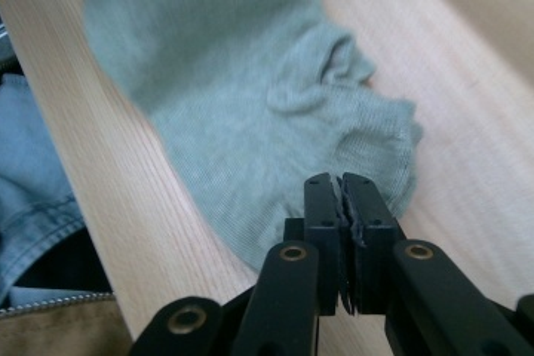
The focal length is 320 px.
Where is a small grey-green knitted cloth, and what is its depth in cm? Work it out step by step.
Location: (242, 73)
Edges: (169, 158), (349, 34)
Apparent span = √((349 - 169)² + (158 - 34)²) = 219 px
True span ≈ 8.4 cm
Distance = focal length · true span / apparent span = 320 · 8.4 / 219 = 12.3 cm
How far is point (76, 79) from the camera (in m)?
0.147
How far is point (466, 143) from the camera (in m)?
0.116
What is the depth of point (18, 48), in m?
0.156
